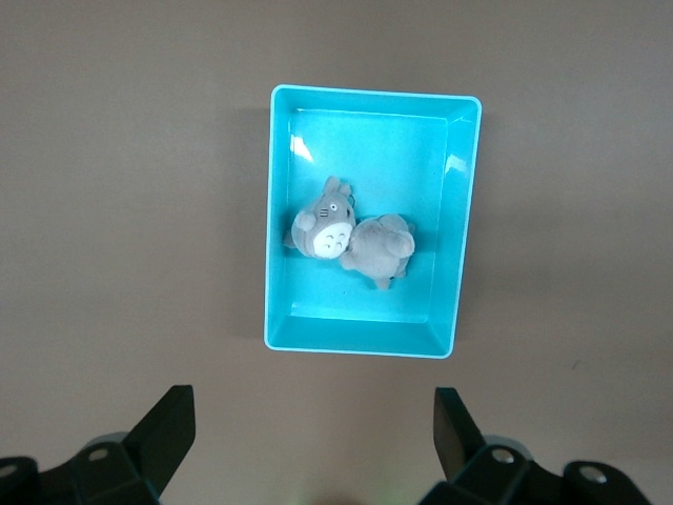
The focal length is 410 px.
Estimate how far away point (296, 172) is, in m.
0.577
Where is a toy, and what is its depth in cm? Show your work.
Position in the image: (382, 246)
Opposite edges: (367, 276), (398, 216)
Span in pixels = sqrt((398 - 367)**2 + (276 - 216)**2) = 68 px
Real span ~ 8.9 cm
Distance from the camera = focal length * real span / span in pixels = 410 * 8.9 / 68 = 53.7 cm
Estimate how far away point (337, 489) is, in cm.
67.3
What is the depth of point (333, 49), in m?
0.544
